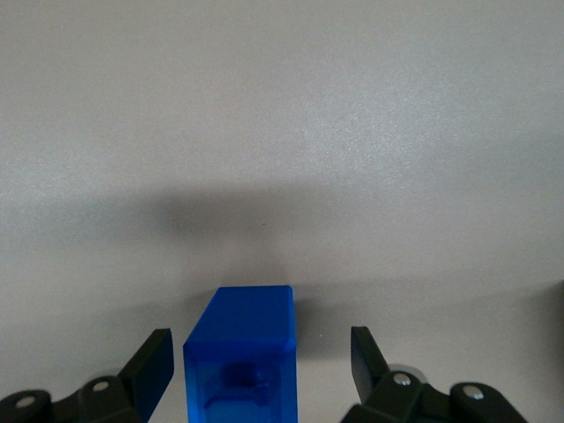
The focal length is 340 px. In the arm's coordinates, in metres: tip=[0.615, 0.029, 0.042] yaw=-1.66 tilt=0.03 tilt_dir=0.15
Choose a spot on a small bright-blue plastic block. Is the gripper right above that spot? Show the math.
Small bright-blue plastic block: pixel (240, 348)
Spot straight below the gripper: (264, 328)
Offset right in the picture ≈ -0.009 m
Offset up in the picture ≈ -0.001 m
Picture right, in the arm's axes = (cos(yaw), sin(yaw)) = (cos(-1.66), sin(-1.66)) = (-0.089, -0.996)
Picture up, in the arm's axes = (-sin(yaw), cos(yaw)) = (0.996, -0.089)
Move = offset right × picture right + offset up × picture up = -0.009 × (-0.089, -0.996) + (-0.001) × (0.996, -0.089) = (0.000, 0.009) m
New position = tip + move = (0.615, 0.029) + (0.000, 0.009) = (0.615, 0.038) m
Length of the move = √(0.000² + 0.009²) = 0.009 m
Lined up (within 0.02 m)? 0.009 < 0.02, so yes
